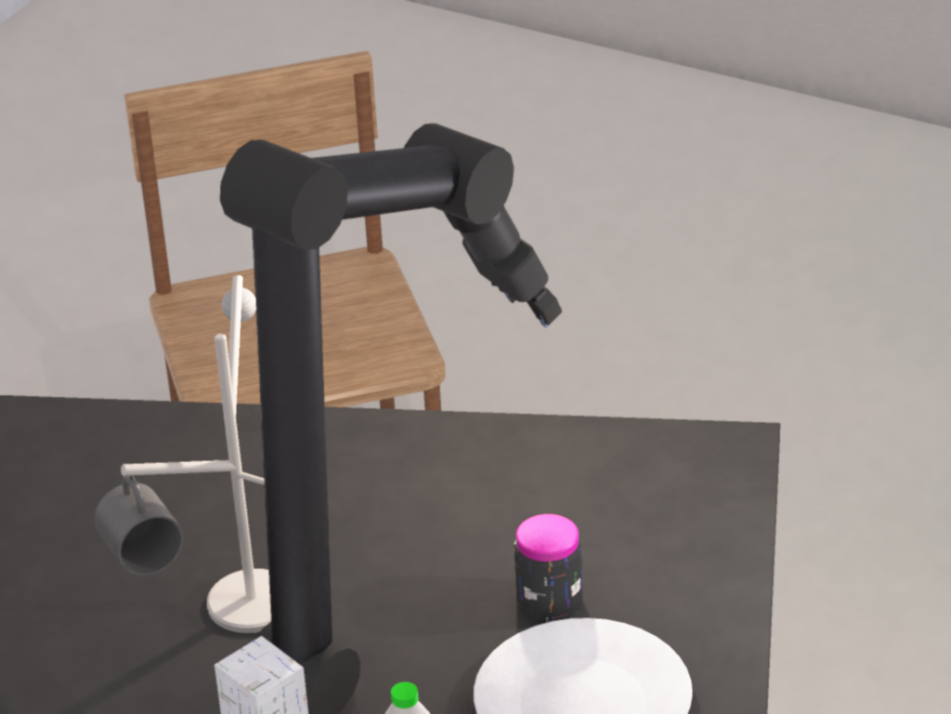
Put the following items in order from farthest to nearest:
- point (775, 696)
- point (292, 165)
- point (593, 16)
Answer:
point (593, 16) → point (775, 696) → point (292, 165)

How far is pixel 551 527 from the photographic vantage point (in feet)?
11.106

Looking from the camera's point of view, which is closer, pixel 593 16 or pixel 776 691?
pixel 776 691

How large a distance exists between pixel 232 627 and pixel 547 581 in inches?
15.69

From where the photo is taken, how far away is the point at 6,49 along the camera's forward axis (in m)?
6.443

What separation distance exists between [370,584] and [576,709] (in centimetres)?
35.4

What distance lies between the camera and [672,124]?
19.821 feet

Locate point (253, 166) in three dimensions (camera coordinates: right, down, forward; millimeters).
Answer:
(-231, -197, 2857)

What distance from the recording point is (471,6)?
6.462 meters

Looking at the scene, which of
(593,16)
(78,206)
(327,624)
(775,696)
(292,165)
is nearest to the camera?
(292,165)

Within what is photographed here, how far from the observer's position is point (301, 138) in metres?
4.688

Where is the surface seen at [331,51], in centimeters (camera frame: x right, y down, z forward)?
(-33.5, -70.7, 636.9)

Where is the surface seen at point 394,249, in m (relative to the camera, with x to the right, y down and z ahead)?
(-0.168, -0.222, 5.688)

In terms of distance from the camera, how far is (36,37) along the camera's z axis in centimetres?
648.4

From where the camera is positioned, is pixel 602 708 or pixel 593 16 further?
pixel 593 16

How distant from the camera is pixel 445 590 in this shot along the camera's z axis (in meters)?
3.473

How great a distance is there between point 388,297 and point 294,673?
1727 millimetres

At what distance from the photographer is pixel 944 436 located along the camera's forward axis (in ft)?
16.733

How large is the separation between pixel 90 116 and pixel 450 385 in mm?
1341

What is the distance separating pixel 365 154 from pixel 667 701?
2.540ft

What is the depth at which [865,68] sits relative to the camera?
6002 mm

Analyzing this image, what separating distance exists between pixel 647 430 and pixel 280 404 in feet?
2.824
